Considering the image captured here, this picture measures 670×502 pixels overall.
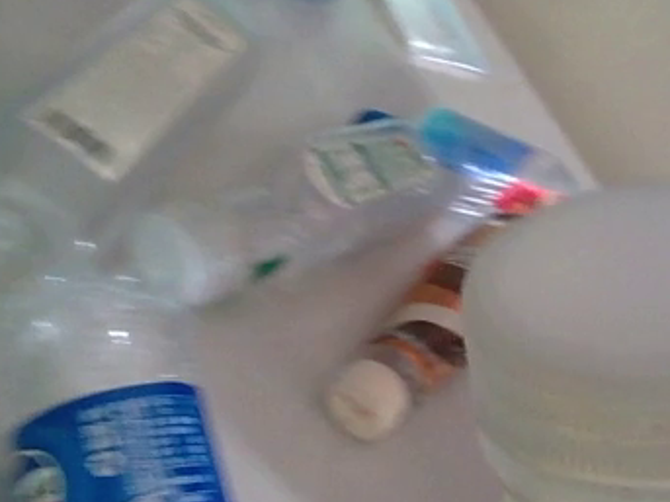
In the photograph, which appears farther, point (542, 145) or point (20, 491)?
point (542, 145)

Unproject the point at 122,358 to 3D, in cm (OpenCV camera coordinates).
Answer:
(-6.5, 3.4, 24.8)

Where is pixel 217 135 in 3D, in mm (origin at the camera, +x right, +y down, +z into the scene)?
(-58, -58, 406)

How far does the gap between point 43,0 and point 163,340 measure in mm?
210

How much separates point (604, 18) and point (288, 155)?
1.707 feet

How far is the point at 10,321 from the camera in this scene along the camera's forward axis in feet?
0.926

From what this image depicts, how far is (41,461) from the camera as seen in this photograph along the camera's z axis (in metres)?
0.219

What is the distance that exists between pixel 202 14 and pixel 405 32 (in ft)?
0.897

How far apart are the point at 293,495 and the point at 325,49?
316 mm

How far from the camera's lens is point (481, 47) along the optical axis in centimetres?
68.9

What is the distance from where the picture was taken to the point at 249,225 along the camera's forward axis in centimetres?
31.3

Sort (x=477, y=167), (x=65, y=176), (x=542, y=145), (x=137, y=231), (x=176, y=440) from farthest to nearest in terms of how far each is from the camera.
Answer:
(x=542, y=145), (x=477, y=167), (x=137, y=231), (x=65, y=176), (x=176, y=440)

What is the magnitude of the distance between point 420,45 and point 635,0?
259 mm

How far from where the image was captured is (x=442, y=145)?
0.441m

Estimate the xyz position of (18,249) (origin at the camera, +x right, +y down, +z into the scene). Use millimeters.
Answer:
(-100, 0, 261)

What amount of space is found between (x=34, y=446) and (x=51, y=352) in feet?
0.158

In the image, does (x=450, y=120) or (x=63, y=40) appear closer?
(x=63, y=40)

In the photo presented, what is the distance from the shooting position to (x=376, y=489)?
327 millimetres

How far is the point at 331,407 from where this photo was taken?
34.0 cm

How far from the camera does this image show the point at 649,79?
0.709 m

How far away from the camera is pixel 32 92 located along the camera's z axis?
0.278m

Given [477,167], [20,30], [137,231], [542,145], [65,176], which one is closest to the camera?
[65,176]

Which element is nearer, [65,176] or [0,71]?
[65,176]
